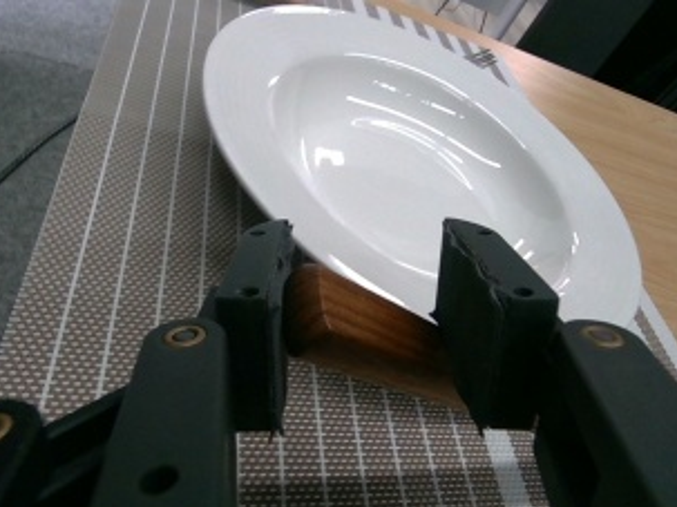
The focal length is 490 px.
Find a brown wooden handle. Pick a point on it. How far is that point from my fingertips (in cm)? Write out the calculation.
Where the fingertips would meet: pixel (378, 276), depth ≈ 11.2 cm
Brown wooden handle: pixel (354, 333), depth ≈ 9.1 cm
Ahead = object depth - fingertip depth = 9.1 - 11.2 = -2.1 cm
Right of the fingertips ≈ -0.6 cm
Down from the fingertips ≈ 1.0 cm
Distance = √(ahead² + right² + down²) = √((-2.1)² + (-0.6)² + 1.0²) = 2.4 cm
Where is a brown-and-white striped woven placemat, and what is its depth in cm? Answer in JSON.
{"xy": [383, 465], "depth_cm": 15.1}
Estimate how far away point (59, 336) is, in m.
0.136
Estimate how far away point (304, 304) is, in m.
0.092
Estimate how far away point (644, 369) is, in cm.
6.6
